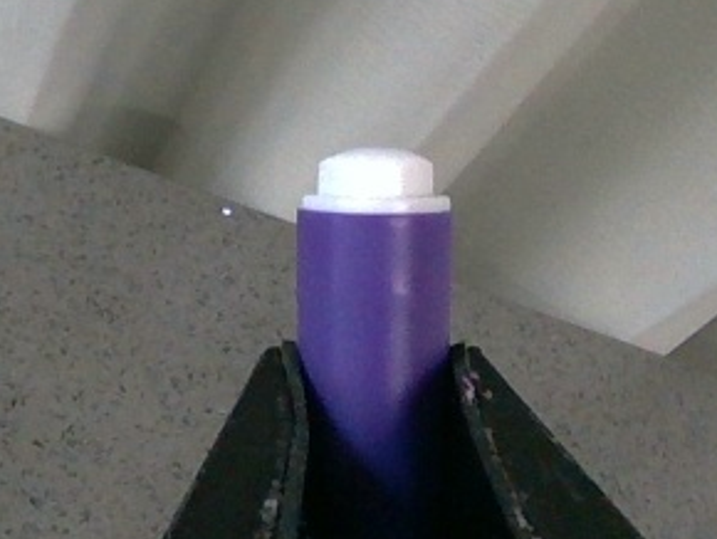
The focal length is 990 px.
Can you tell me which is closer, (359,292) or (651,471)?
(359,292)

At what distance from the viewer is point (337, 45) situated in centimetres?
35.2

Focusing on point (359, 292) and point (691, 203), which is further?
point (691, 203)

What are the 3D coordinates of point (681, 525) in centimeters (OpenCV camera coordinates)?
(12.7, 10.1, 41.3)

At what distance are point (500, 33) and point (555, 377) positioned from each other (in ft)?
0.542

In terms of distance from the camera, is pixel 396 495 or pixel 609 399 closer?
pixel 396 495

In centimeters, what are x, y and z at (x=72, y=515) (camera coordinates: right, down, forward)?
(-8.0, 6.8, 27.5)

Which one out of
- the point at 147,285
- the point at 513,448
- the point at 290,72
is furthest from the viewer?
the point at 290,72

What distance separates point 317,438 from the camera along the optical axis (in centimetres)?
8.4

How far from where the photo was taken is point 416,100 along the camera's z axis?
0.350 metres

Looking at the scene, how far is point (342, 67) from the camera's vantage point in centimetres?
35.6

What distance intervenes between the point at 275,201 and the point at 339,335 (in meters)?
0.314

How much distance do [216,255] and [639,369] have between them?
214 millimetres

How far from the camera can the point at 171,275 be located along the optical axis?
35.1 cm

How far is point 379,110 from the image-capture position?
0.358m

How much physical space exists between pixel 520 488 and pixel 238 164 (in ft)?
1.088

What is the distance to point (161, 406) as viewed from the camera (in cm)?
31.4

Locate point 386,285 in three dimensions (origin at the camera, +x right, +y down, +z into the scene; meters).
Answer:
(0.002, 0.001, 0.089)

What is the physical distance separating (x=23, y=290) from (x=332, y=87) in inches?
5.23

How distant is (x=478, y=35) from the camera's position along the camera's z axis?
327 millimetres

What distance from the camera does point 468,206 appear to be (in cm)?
44.5

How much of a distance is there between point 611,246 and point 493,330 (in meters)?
0.066

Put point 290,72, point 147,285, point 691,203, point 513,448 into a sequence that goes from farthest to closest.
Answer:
point 691,203 → point 290,72 → point 147,285 → point 513,448
